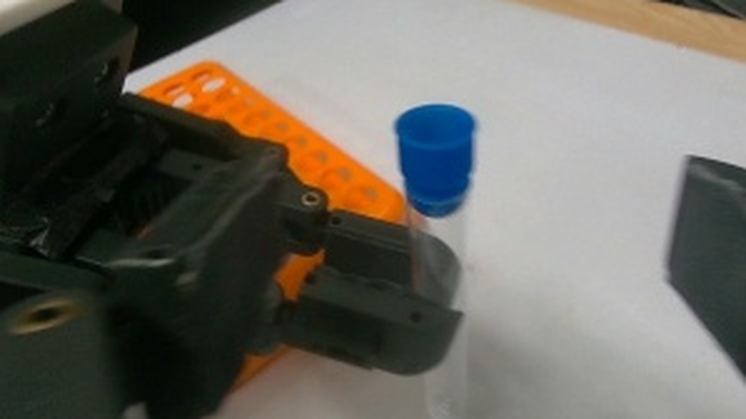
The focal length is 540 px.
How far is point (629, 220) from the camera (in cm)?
29.5
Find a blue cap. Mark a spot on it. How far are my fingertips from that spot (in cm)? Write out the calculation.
Where the fingertips would meet: pixel (463, 190), depth ~ 11.2 cm
Blue cap: pixel (435, 128), depth ~ 11.0 cm
Ahead = object depth - fingertip depth = 11.0 - 11.2 = -0.2 cm
Right of the fingertips ~ -0.6 cm
Down from the fingertips ~ -1.3 cm
Total distance = sqrt(ahead**2 + right**2 + down**2) = sqrt((-0.2)**2 + (-0.6)**2 + (-1.3)**2) = 1.4 cm
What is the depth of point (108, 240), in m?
0.135
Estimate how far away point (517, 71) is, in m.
0.427
